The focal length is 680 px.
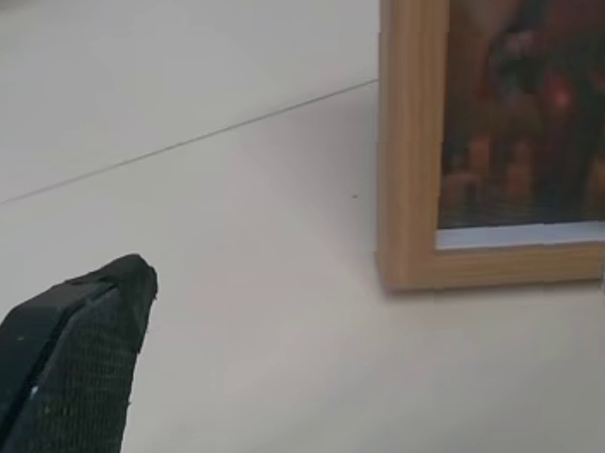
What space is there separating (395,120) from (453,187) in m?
0.03

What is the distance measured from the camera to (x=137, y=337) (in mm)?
98

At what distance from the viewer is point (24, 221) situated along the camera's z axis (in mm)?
257

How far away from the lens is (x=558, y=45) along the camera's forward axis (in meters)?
0.19

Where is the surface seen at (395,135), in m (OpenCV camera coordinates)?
(0.028, -0.027, 0.199)

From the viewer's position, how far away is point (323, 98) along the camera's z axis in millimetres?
306

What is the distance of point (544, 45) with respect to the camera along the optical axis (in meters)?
0.19

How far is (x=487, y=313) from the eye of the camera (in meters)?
0.22

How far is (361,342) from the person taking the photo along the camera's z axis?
0.22 meters

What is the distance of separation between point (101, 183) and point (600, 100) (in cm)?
18.6

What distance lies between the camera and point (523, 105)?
0.20 m

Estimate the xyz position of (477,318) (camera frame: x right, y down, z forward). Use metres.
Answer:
(0.058, 0.030, 0.221)

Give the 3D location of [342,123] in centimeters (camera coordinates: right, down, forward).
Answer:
(1.8, -4.4, 29.2)

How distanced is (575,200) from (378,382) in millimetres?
86

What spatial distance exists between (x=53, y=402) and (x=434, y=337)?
0.16 metres

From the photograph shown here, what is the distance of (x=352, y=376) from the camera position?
206mm

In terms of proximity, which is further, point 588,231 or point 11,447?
point 588,231

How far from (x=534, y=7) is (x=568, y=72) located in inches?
0.91

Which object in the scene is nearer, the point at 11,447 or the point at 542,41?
the point at 11,447

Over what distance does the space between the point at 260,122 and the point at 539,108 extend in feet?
0.43
